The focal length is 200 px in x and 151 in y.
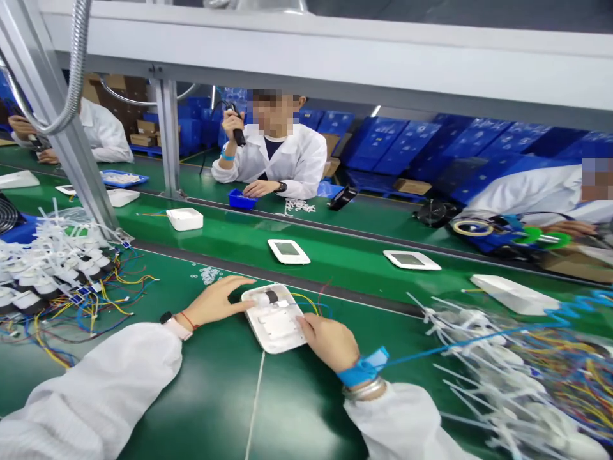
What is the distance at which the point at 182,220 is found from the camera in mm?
534

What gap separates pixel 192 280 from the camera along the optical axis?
15.09 inches

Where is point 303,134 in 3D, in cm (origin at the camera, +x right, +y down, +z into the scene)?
(-1.5, -51.2, 85.4)

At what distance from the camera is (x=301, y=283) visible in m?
0.488

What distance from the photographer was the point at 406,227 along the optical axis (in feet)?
3.966

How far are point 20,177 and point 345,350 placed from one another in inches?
47.18

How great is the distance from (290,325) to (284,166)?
2.739 ft

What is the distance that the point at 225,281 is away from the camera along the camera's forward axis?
336 mm

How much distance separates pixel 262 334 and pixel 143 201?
2.354 feet

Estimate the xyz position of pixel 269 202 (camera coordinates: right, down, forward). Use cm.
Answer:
(-16.8, -17.5, 95.3)

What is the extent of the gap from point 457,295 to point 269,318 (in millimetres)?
530

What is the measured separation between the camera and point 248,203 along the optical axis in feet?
2.325

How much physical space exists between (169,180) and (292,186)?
19.15 inches

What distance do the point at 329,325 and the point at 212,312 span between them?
185mm

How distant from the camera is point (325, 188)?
1.685 m

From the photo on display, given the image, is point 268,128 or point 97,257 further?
point 268,128

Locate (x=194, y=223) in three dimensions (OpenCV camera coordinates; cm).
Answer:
(-33.2, -2.6, 54.7)

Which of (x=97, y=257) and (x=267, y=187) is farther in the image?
(x=267, y=187)

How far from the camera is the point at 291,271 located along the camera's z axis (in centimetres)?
55.2

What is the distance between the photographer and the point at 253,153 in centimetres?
89.8
